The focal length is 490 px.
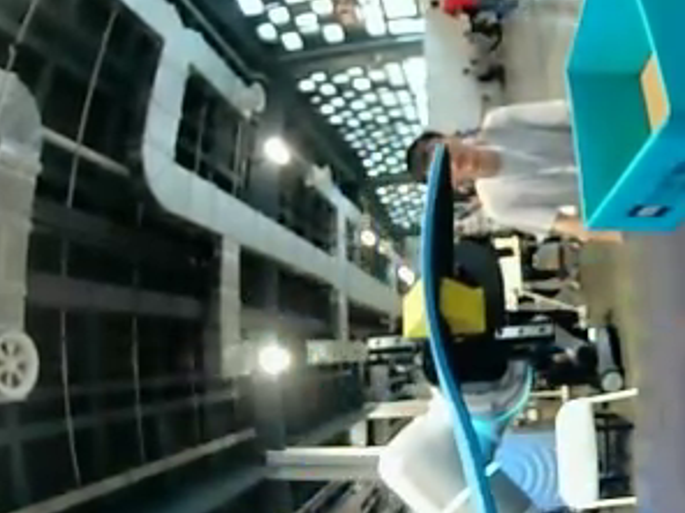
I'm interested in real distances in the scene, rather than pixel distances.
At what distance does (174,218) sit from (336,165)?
3.043m

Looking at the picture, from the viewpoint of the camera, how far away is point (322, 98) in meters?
7.449

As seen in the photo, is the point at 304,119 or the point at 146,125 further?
the point at 304,119

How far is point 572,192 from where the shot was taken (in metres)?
1.609

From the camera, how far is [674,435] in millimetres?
593

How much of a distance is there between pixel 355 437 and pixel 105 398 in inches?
146.11

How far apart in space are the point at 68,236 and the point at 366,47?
4.944 metres

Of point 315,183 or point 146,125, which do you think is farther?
point 315,183

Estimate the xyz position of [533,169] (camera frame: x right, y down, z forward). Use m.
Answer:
(0.658, -0.330, 1.633)

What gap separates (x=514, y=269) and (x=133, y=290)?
12.921ft

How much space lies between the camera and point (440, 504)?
422 millimetres

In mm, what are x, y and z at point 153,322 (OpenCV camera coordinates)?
(-2163, 634, 5225)

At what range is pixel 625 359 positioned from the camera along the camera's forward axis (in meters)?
2.933

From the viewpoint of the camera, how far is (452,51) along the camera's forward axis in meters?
6.632

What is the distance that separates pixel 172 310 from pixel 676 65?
5.644 metres

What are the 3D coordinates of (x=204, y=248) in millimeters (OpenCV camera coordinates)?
(-1782, -160, 6146)

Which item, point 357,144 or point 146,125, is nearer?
point 146,125

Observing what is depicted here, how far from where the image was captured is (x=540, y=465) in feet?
9.343

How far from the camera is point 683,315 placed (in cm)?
57.8

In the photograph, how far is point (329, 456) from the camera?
5.790 metres

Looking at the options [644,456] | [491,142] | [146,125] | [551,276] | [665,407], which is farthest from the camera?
[146,125]

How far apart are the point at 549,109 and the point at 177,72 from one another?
5.013 m

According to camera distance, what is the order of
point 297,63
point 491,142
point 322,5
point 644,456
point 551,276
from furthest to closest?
point 297,63 > point 322,5 > point 551,276 > point 491,142 > point 644,456
